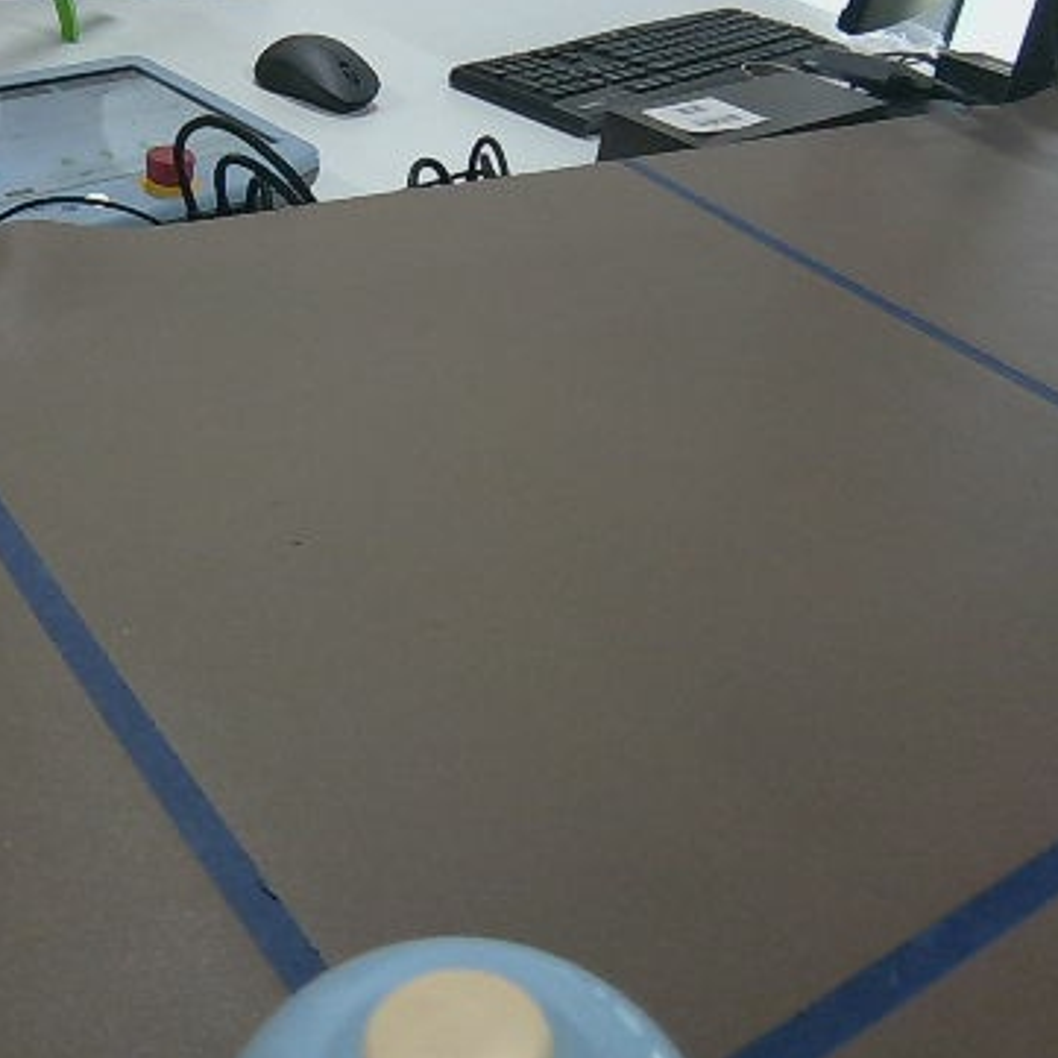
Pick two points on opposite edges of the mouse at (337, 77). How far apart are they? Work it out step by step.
Real size ~ 9.1 cm
Edges: (265, 52), (378, 92)
Size in pixels = sqrt((378 - 265)**2 + (92 - 52)**2) = 120 px
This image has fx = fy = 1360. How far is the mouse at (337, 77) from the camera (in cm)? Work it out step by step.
Depth = focal length * real size / size in pixels = 1360 * 9.1 / 120 = 103.1 cm
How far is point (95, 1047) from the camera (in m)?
0.26
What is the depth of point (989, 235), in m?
0.68
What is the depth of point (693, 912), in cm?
30.1
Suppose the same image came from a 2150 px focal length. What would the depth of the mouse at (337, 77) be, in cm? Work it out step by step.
Depth = focal length * real size / size in pixels = 2150 * 9.1 / 120 = 163.0 cm
